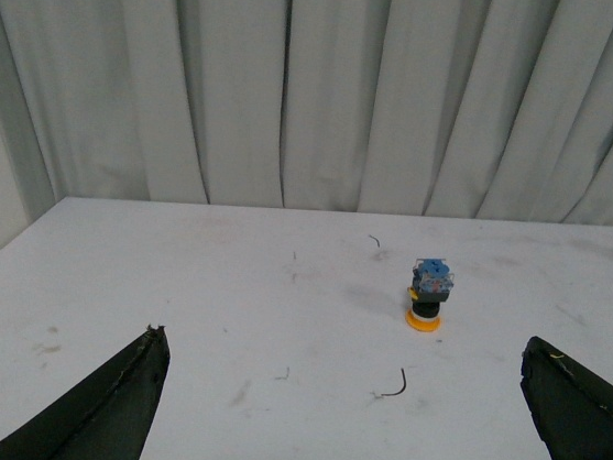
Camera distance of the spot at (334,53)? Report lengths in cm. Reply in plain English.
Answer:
In camera coordinates, the spot at (334,53) has a depth of 57.2 centimeters.
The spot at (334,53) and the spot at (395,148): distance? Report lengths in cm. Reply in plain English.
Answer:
As the crow flies, the spot at (334,53) to the spot at (395,148) is 15.8 centimeters.
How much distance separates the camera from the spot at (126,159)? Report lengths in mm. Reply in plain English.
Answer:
In camera coordinates, the spot at (126,159) has a depth of 685 millimeters.
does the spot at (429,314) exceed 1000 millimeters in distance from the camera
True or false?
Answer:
false
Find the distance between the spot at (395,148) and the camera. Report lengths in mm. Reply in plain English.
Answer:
Measured from the camera, the spot at (395,148) is 638 millimeters away.
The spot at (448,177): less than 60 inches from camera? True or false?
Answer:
true
